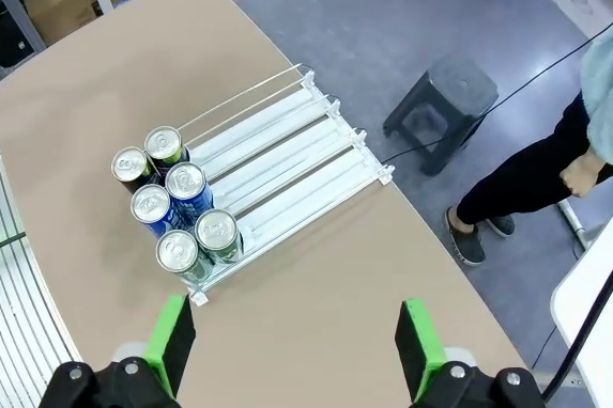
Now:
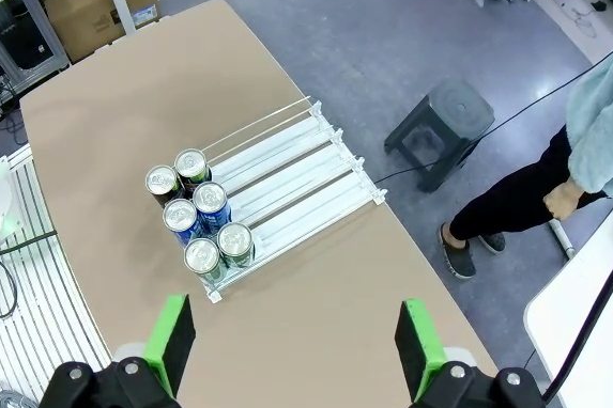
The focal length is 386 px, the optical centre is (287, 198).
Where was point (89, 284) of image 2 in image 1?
[60, 289]
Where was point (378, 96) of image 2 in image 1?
[374, 78]
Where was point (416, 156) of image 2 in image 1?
[417, 137]
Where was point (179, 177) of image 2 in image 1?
[151, 160]
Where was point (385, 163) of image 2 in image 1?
[385, 147]
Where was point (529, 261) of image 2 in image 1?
[538, 243]
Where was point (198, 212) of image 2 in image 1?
[172, 199]
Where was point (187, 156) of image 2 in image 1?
[159, 135]
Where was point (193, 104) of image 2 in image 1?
[170, 82]
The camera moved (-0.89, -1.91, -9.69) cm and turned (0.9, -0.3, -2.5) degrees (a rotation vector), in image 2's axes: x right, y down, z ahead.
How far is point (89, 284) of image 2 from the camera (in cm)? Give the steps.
Same point in image 1: (60, 289)
Lens distortion: too large to triangulate
Estimated depth ≈ 65.4 cm
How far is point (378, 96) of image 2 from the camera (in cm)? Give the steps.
Same point in image 1: (374, 78)
Lens distortion: too large to triangulate
Estimated depth ≈ 190.4 cm
